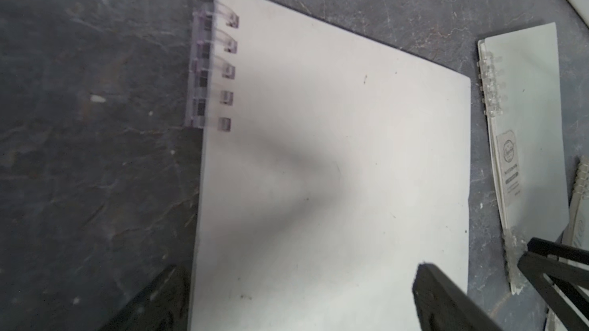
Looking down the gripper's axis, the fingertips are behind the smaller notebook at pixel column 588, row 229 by 18.4 cm.
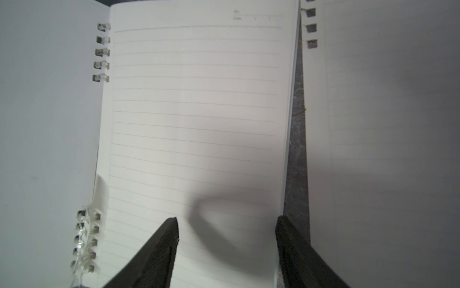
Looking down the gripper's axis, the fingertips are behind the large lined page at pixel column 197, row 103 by 5.2 cm.
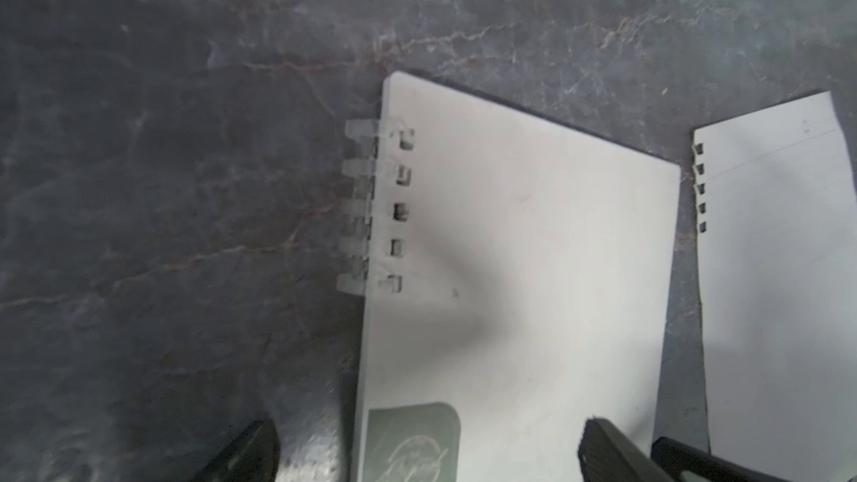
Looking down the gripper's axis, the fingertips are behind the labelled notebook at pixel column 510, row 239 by 5.5 cm.
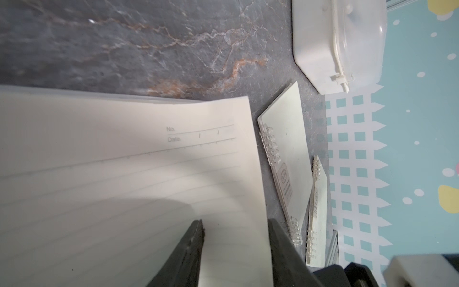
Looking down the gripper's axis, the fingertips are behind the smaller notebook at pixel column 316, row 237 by 15.0 cm.
